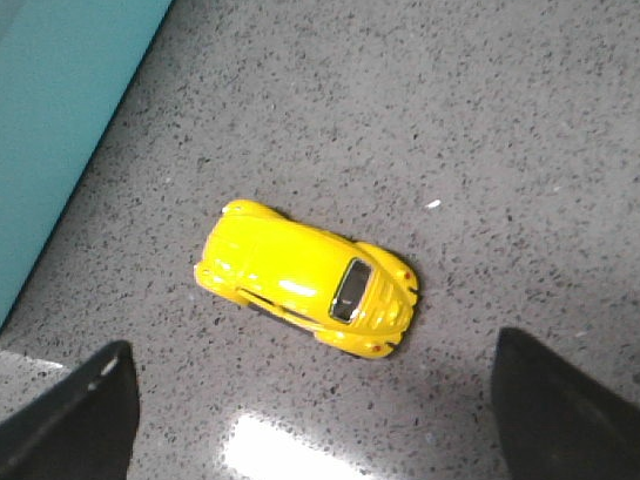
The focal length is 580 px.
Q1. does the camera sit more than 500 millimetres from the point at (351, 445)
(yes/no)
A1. no

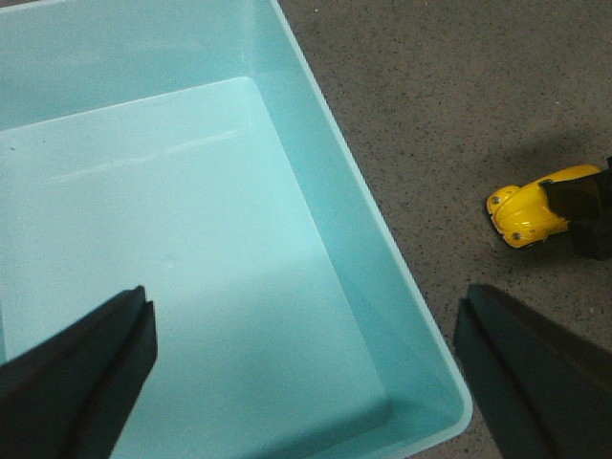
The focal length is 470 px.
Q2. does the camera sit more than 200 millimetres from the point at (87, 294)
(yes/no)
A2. yes

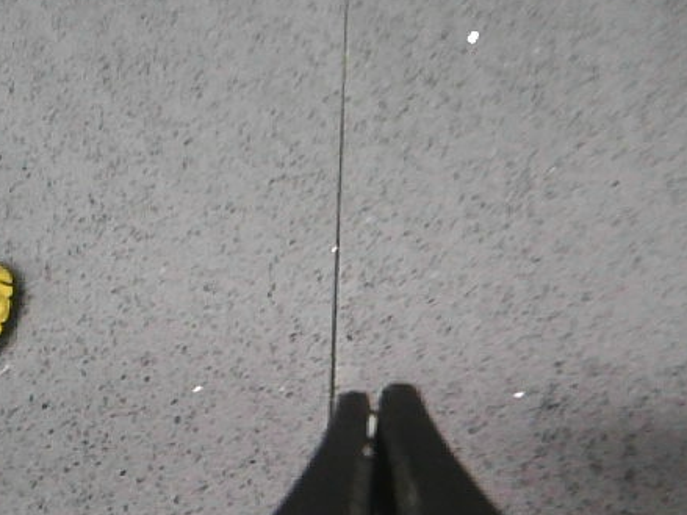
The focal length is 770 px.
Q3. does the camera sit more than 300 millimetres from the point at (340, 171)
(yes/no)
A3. yes

